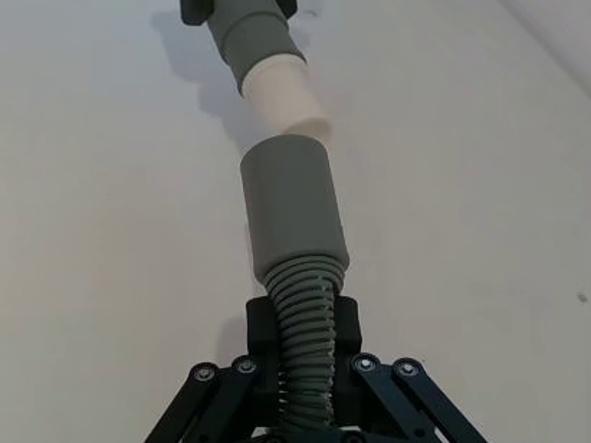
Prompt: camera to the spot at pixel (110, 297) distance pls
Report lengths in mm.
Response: From the viewpoint of this photo, the spot at pixel (110, 297) is 237 mm away.

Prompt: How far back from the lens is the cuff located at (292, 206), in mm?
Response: The camera is separated from the cuff located at (292, 206) by 177 mm.

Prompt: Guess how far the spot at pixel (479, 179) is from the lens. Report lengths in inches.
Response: In this image, the depth of the spot at pixel (479, 179) is roughly 14.3 in.

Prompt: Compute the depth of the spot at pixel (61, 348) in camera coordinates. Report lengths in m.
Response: Measured from the camera, the spot at pixel (61, 348) is 0.212 m away.

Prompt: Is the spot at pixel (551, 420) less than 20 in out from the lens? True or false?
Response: True.

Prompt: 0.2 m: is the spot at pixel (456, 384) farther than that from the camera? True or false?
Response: True.

